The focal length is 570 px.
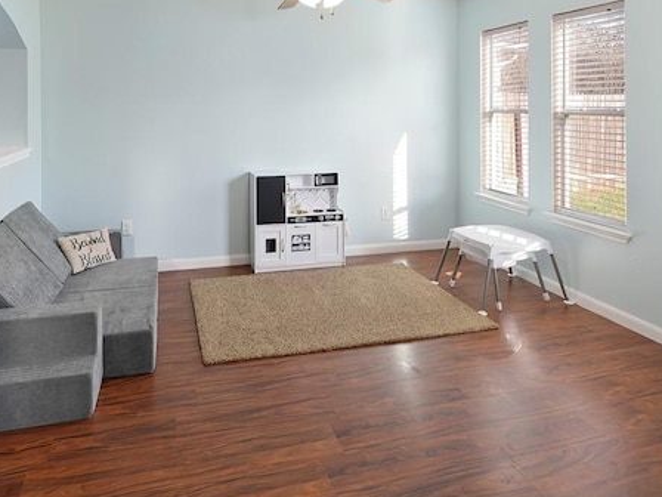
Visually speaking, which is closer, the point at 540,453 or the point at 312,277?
the point at 540,453

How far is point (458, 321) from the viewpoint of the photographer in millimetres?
3861

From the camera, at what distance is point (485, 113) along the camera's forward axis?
552cm

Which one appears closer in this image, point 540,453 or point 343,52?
point 540,453

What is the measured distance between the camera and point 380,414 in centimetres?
266

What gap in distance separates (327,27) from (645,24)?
2.68 metres

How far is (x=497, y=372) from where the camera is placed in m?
3.15

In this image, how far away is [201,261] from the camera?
17.2ft

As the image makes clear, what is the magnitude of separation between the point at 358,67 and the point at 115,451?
431cm

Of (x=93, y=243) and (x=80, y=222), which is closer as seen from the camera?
(x=93, y=243)

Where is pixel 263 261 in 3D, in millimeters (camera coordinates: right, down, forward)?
(-614, 114, 5096)

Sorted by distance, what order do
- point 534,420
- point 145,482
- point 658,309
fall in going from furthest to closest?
point 658,309 → point 534,420 → point 145,482

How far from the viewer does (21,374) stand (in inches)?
95.2

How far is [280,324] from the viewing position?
3763mm

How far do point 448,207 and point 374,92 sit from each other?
1.43m

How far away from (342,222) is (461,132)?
5.38 feet

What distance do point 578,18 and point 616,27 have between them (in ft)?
1.28

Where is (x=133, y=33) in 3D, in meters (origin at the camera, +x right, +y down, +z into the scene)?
(-1.70, -1.85, 4.77)

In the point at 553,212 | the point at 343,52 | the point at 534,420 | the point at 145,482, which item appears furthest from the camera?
the point at 343,52

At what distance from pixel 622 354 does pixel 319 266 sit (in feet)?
8.53

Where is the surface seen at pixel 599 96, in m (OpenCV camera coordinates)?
(1.83, -1.04, 4.12)

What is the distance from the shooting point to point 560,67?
4.43 metres

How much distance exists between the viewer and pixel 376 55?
5.56 meters
